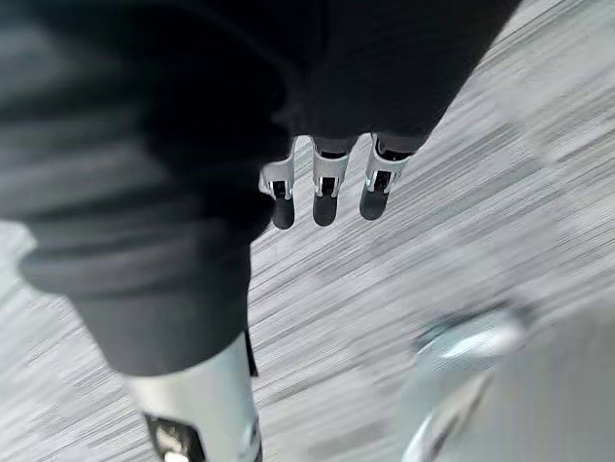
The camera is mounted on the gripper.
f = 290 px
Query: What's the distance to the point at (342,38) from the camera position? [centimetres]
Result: 6.0 centimetres
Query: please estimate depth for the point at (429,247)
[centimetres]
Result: 56.1 centimetres
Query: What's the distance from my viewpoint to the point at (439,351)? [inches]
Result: 21.0 inches
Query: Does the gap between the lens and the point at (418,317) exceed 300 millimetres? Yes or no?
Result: Yes
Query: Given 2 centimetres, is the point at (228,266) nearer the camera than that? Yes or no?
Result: No
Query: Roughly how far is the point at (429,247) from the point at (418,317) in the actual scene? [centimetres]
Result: 13.5 centimetres
